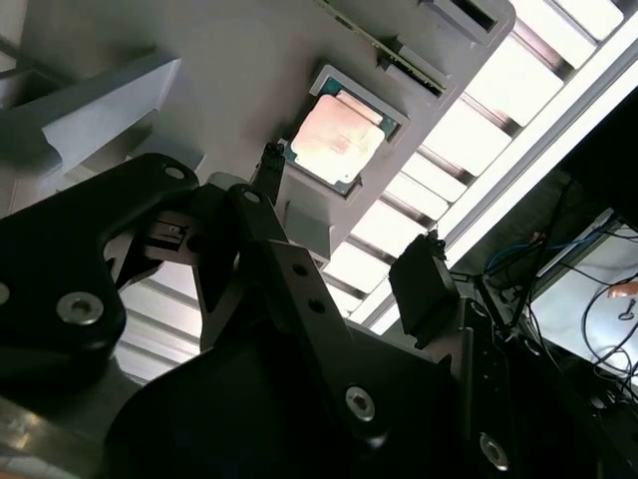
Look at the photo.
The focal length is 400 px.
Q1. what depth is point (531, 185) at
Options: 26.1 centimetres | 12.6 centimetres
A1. 26.1 centimetres

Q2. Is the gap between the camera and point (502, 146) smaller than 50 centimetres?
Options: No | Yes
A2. Yes

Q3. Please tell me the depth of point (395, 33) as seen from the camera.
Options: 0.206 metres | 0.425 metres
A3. 0.206 metres

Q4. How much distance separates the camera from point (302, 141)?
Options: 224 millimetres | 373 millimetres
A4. 224 millimetres

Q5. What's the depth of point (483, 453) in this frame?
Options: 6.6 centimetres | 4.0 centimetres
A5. 6.6 centimetres

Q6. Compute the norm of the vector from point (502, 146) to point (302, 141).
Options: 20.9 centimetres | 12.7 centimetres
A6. 12.7 centimetres

